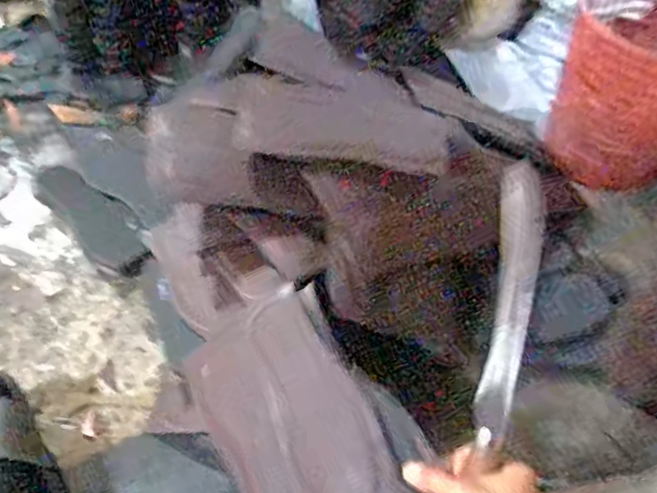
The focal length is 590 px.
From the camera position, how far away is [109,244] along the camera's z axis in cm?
85.6

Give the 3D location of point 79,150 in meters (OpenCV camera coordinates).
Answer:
(-0.429, -0.164, 0.989)

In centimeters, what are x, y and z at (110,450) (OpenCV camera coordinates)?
(-26.5, 24.7, 65.9)

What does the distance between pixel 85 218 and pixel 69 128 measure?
0.741 ft

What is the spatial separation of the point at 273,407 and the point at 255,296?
5.77 inches

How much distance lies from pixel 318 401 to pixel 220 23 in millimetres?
805

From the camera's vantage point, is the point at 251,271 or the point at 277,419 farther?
the point at 251,271

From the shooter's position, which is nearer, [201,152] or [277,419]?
[277,419]

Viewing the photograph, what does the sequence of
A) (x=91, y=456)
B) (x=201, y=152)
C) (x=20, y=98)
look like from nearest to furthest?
1. (x=91, y=456)
2. (x=201, y=152)
3. (x=20, y=98)

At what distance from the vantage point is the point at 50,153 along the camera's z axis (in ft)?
3.210

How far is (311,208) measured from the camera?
725 mm

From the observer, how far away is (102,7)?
1.110 m

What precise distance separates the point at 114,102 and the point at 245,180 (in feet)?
1.538

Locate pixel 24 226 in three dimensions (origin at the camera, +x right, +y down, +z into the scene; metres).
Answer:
(-0.472, -0.034, 0.866)

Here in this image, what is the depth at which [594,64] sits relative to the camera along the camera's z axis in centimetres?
98.5

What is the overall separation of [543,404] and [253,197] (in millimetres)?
427

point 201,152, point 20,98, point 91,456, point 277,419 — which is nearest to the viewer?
point 277,419

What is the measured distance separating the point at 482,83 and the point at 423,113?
1.104ft

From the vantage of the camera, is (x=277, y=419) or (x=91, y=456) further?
(x=91, y=456)

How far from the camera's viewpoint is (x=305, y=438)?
56.4 cm

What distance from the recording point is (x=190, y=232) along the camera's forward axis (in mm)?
806

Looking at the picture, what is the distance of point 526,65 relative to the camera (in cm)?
122.8

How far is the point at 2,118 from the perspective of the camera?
3.343 feet
